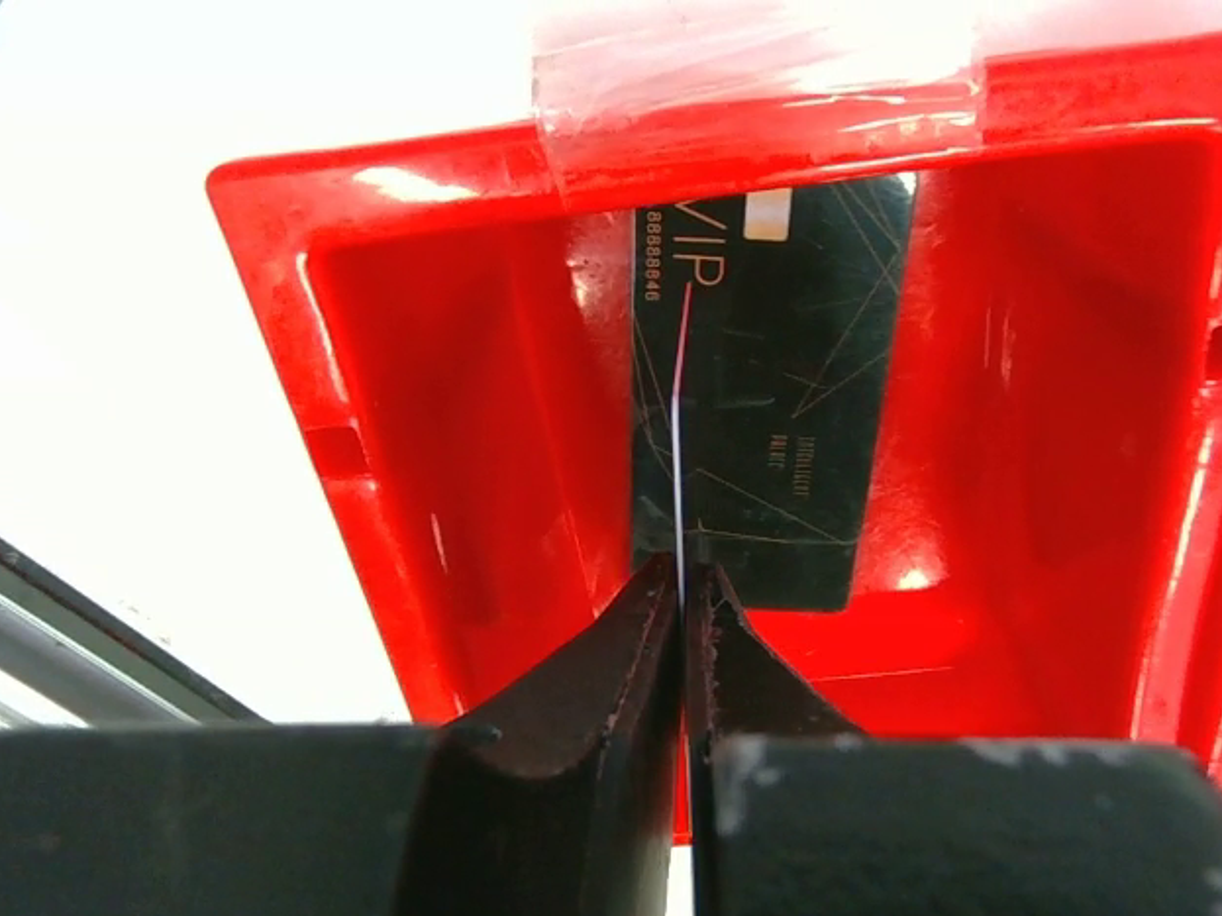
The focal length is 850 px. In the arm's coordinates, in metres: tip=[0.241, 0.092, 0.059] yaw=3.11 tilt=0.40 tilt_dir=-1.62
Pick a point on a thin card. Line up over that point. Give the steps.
Thin card: pixel (671, 432)
Going straight down, the gripper lands at: (693, 460)
Gap right in the image ≈ -0.005 m
Gap up in the image ≈ 0.007 m
Image right, in the arm's axes = (cos(yaw), sin(yaw)) = (cos(3.11), sin(3.11)) = (-1.000, 0.032)
Image up, in the arm's axes = (-sin(yaw), cos(yaw)) = (-0.032, -1.000)
Move = gap right × image right + gap up × image up = -0.005 × (-1.000, 0.032) + 0.007 × (-0.032, -1.000) = (0.005, -0.007) m
New position = tip + move = (0.241, 0.092) + (0.005, -0.007) = (0.246, 0.085) m
Length of the move = √(0.005² + (-0.007)²) = 0.009 m
Lined up already (within 0.02 m)? 0.009 < 0.02, so yes
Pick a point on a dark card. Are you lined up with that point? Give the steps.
Dark card: pixel (791, 354)
Going straight down, the gripper lands at: (693, 460)
Gap right in the image ≈ 0.020 m
Gap up in the image ≈ 0.026 m
Image right, in the arm's axes = (cos(yaw), sin(yaw)) = (cos(3.11), sin(3.11)) = (-1.000, 0.032)
Image up, in the arm's axes = (-sin(yaw), cos(yaw)) = (-0.032, -1.000)
Move = gap right × image right + gap up × image up = 0.020 × (-1.000, 0.032) + 0.026 × (-0.032, -1.000) = (-0.021, -0.025) m
New position = tip + move = (0.241, 0.092) + (-0.021, -0.025) = (0.220, 0.067) m
Length of the move = √((-0.021)² + (-0.025)²) = 0.033 m
Lined up (within 0.02 m)? 0.033 ≥ 0.02, so no
